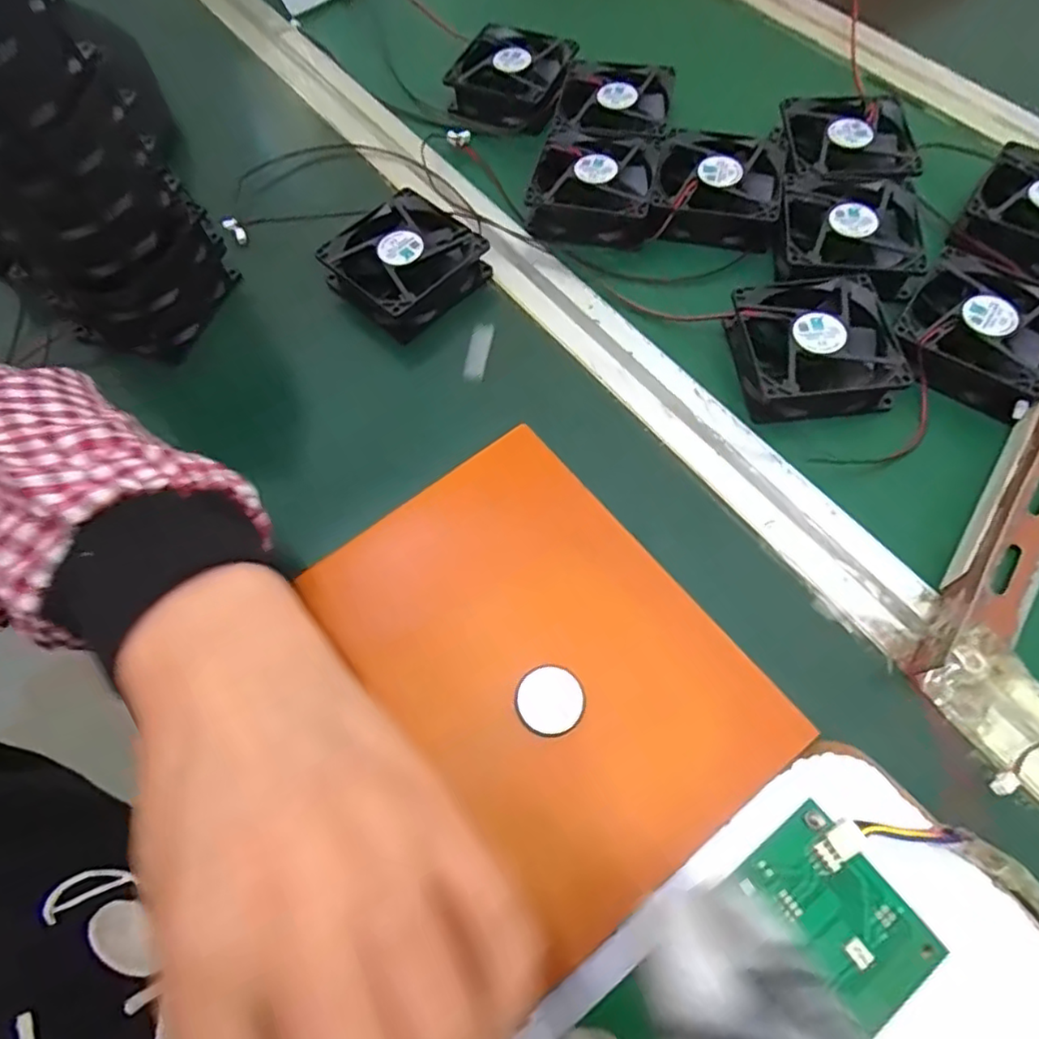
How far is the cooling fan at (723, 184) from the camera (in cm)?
41.8
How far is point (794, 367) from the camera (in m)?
0.343
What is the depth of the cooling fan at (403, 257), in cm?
39.7
